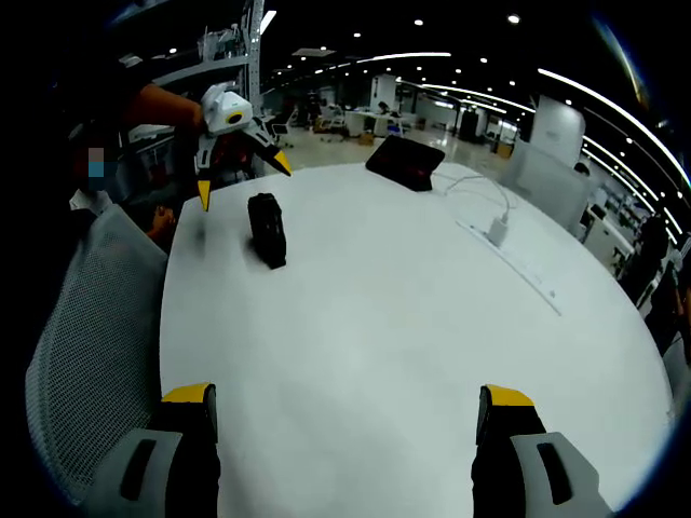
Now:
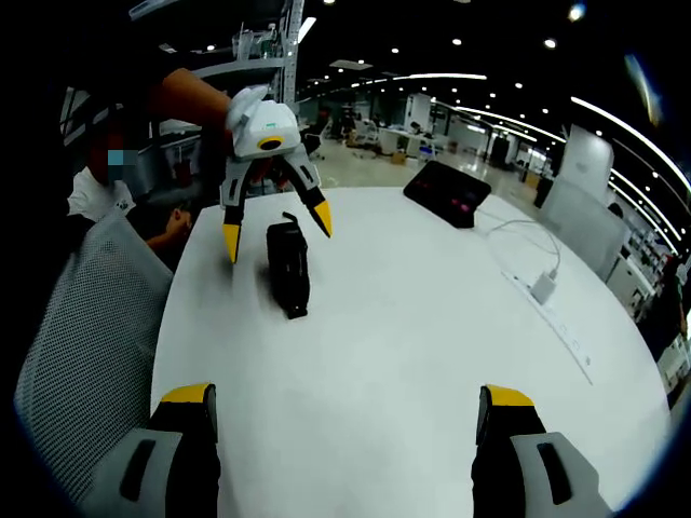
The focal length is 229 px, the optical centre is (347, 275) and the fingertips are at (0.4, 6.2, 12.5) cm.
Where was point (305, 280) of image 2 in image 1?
[281, 236]
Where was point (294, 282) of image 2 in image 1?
[274, 239]
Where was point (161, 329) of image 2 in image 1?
[162, 308]
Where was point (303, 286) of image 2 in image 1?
[281, 242]
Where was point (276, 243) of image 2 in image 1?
[256, 210]
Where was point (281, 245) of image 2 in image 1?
[260, 211]
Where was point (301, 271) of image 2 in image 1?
[278, 229]
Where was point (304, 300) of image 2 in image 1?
[282, 253]
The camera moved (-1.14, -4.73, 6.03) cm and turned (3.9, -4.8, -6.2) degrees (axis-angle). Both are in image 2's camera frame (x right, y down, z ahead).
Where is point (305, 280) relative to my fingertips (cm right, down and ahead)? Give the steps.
Same point in image 1: (281, 236)
Lens distortion: small
Without the rotation = (281, 236) rotated by (-3.9, 4.8, 6.2) degrees = (305, 247)
Parallax in y = 247 - 280 = -33 px
Pixels from centre = 247 - 275 = -28 px
Depth = (focal length · move down - pixels from centre · move ahead) / parallax = (229 · (-4.73) - (-28) · 6.03) / (-33) = (-1083.17 - (-168.84)) / (-33) = -914.33 / (-33) = 27.7 cm
Right of the camera = (x - centre x) · depth / focal length = (305 - 347) · 27.7 / 229 = -5.1 cm
Down from the camera = (y - centre y) · depth / focal length = (280 - 275) · 27.7 / 229 = 0.6 cm
Offset = (right, down, depth) - fingertips = (-5.1, 0.6, 27.7) - (0.4, 6.2, 12.5) = (-5.5, -5.6, 15.2) cm
Would closing now pinch that exact spot? no
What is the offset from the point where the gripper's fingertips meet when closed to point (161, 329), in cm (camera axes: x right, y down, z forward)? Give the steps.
Same point in image 1: (162, 308)
Lens distortion: too large to triangulate
Depth ≈ 22.2 cm
Right of the camera ≈ -24.6 cm
Down from the camera ≈ 7.1 cm
Offset = (right, down, depth) - fingertips = (-24.6, 7.1, 22.2) - (0.4, 6.2, 12.5) = (-25.0, 0.9, 9.7) cm
Would closing now pinch that exact spot? no
